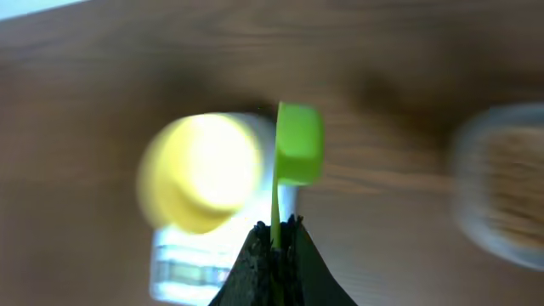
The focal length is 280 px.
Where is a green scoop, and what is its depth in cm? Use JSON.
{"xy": [297, 144], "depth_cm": 13.0}
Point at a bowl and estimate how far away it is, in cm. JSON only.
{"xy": [202, 172], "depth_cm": 30.9}
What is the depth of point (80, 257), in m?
0.386
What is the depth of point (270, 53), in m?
0.373
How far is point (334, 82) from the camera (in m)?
0.336
